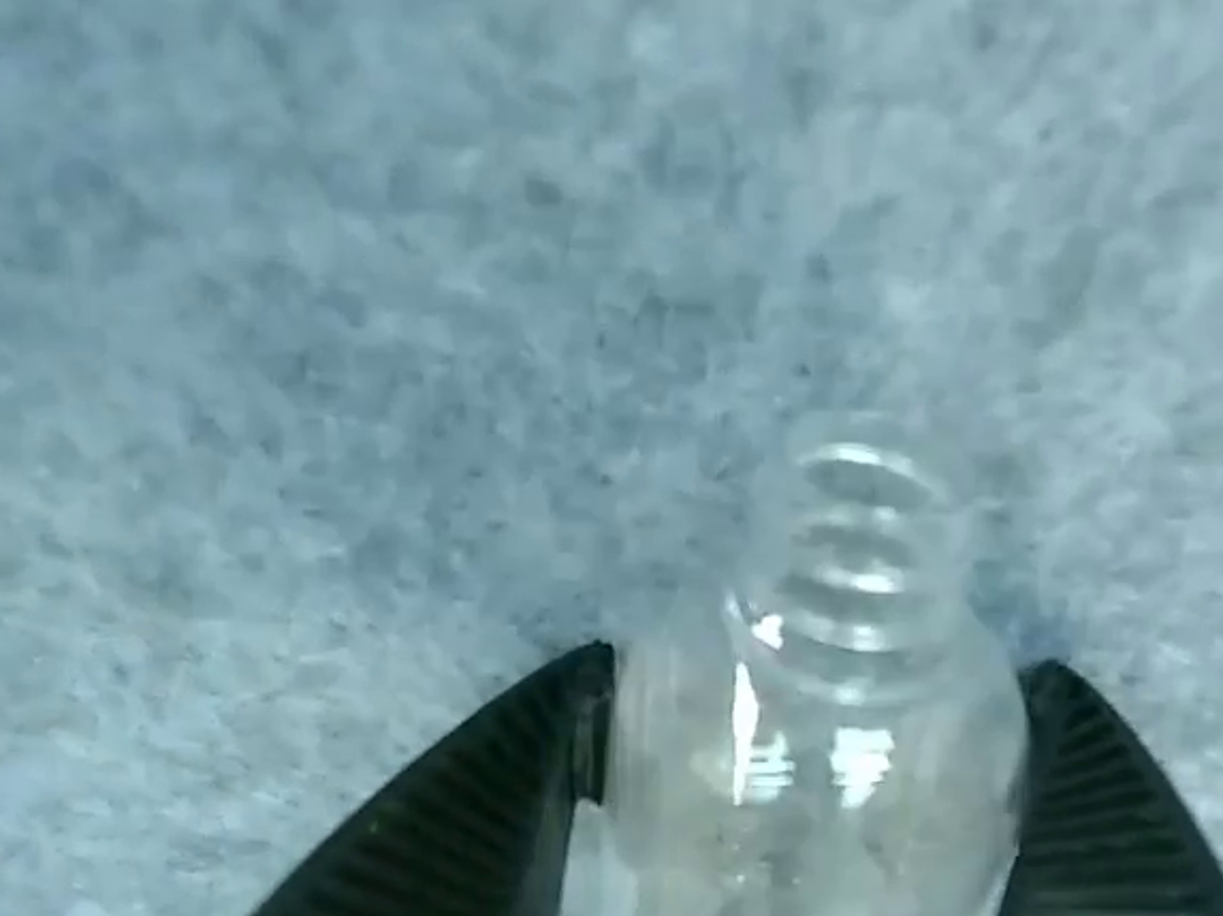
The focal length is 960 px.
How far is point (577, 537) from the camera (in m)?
0.109
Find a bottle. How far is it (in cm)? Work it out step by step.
Position in the image: (822, 727)
Edges: (616, 708), (1026, 721)
Size in pixels = sqrt((1026 - 616)^2 + (721 - 708)^2) = 410 px
Real size ≈ 4.7 cm
Distance = focal length * real size / size in pixels = 960 * 4.7 / 410 = 11.0 cm
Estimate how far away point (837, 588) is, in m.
0.103
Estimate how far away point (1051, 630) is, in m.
0.109
